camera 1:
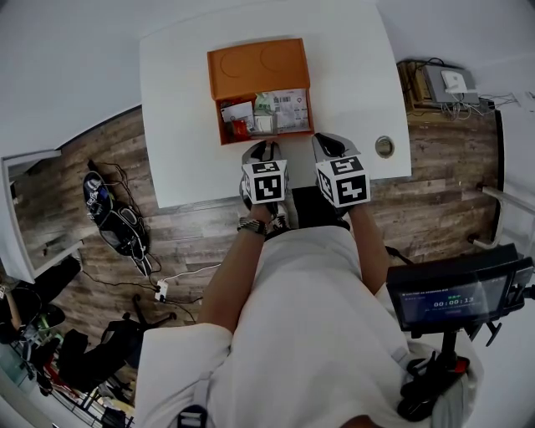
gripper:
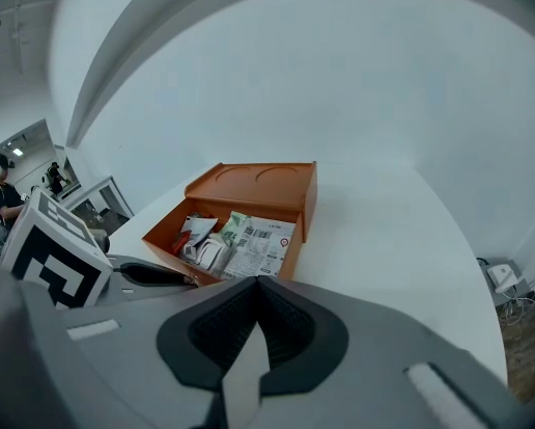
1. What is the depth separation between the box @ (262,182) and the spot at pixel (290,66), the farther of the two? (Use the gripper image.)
4.7 centimeters
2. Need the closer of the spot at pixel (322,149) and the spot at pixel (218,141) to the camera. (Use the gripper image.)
the spot at pixel (322,149)
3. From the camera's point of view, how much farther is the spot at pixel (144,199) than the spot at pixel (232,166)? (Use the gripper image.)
85.2 centimeters
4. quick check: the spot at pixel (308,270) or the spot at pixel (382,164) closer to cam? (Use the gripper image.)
the spot at pixel (308,270)
